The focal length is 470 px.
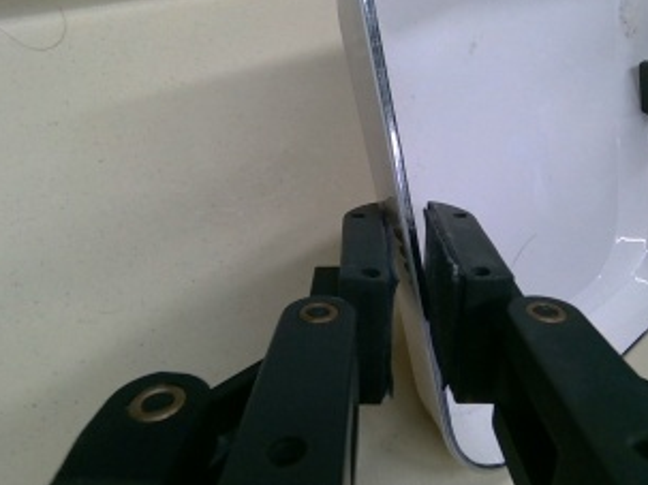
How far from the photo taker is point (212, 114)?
0.513 ft

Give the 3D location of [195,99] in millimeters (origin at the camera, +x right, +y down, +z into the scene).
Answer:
(-41, -47, 157)

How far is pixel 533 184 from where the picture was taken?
0.14 meters

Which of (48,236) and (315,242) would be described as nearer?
(48,236)

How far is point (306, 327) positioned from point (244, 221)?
8.1cm

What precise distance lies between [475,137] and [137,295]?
0.10 metres

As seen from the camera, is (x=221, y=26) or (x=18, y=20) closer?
(x=18, y=20)

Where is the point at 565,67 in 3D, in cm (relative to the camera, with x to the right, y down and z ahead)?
(7.6, -5.6, 13.9)

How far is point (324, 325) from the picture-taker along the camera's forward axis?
0.07m

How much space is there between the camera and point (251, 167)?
15.2cm

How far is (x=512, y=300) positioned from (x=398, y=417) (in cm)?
7.2

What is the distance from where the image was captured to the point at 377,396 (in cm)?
8.0

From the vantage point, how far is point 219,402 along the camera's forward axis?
0.211 ft

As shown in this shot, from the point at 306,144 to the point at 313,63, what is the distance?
3.9 centimetres

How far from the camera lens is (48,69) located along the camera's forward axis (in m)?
0.15

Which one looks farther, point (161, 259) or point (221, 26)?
point (221, 26)

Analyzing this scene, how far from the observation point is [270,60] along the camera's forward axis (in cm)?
17.4

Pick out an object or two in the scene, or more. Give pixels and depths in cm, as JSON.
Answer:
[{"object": "plate", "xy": [520, 116], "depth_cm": 13.2}]
